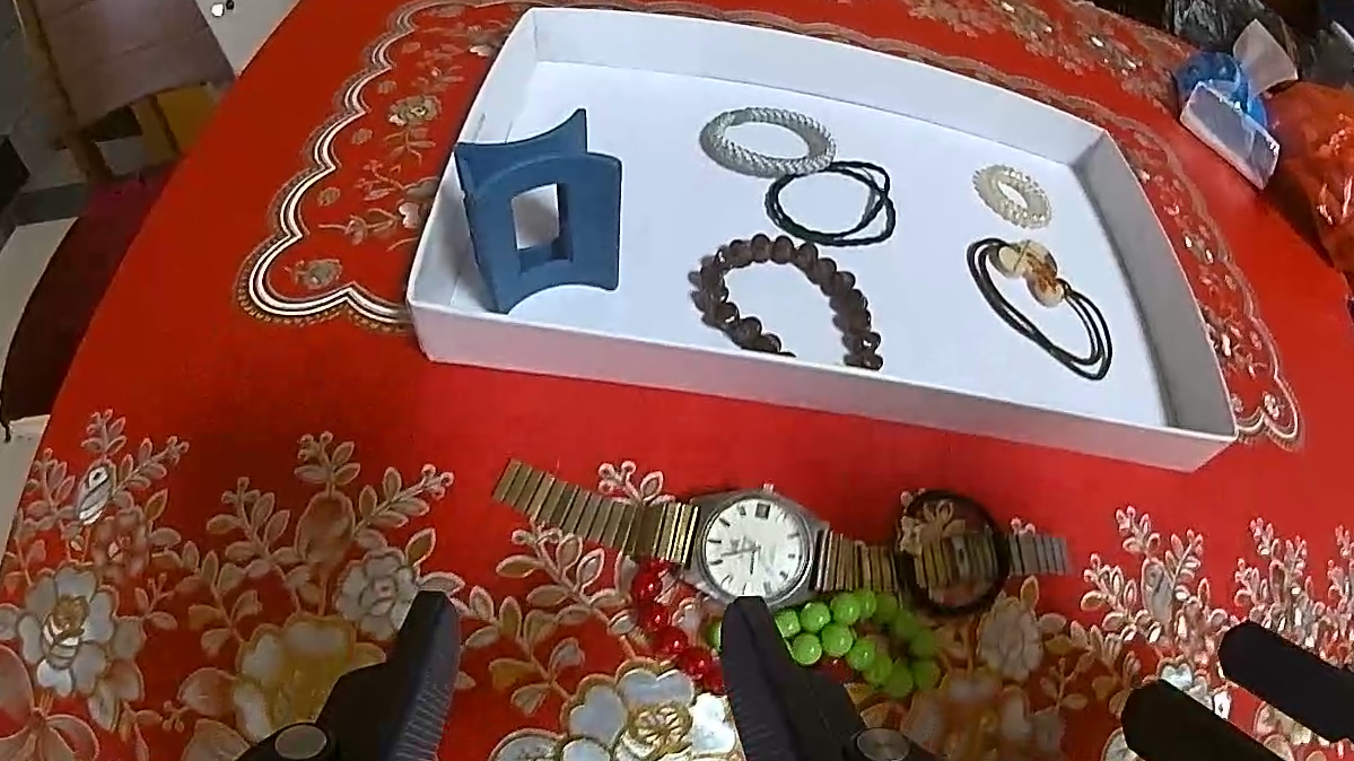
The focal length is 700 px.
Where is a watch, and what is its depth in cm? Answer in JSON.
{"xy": [742, 544], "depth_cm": 19.7}
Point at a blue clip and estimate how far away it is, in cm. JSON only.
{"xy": [491, 172], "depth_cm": 19.9}
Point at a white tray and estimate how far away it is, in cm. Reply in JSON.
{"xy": [641, 70], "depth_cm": 32.8}
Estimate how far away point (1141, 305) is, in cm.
26.6
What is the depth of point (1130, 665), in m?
0.19
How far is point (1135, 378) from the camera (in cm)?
24.5
